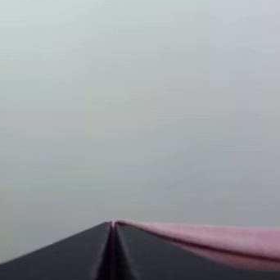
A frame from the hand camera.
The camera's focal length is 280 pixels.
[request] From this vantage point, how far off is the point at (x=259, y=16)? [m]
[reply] approx. 0.482 m
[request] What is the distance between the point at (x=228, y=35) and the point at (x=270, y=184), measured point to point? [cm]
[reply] approx. 30.4 cm
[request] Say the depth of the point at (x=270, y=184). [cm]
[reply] approx. 53.5 cm
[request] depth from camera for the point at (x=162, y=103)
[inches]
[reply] approx. 19.1 in
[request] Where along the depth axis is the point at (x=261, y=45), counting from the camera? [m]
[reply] approx. 0.490 m
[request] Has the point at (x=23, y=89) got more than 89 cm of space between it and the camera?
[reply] no
